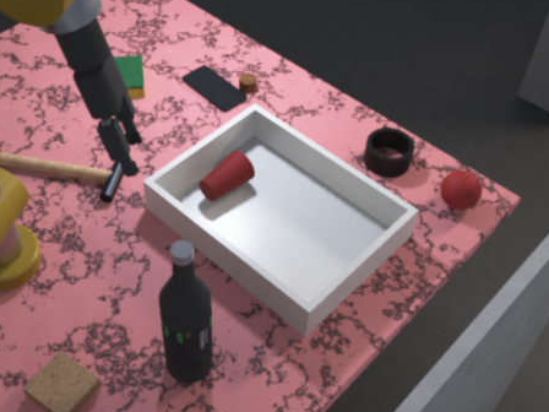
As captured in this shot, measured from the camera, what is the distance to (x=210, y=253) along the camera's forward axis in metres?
1.338

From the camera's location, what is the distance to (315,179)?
1490 mm

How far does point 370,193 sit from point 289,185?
166 mm

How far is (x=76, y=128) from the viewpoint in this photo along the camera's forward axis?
1.554 metres

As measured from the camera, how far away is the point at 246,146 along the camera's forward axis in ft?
5.053

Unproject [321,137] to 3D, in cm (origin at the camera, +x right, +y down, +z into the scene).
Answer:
(9.8, -14.2, 157.2)

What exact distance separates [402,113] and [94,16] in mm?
2123

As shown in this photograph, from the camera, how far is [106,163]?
149.3 cm

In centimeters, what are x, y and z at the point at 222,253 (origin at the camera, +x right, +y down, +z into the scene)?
(-9.0, 8.2, 130.4)

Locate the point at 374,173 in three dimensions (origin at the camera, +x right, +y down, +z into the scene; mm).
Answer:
(199, -65, 1512)

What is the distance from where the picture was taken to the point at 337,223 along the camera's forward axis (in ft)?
4.659

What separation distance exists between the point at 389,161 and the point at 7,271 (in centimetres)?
73.6

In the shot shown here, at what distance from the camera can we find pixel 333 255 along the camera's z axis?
1.371 m

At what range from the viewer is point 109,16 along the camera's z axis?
5.943 ft

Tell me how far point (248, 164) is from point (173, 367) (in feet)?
1.422

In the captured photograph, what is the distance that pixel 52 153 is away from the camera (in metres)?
1.502
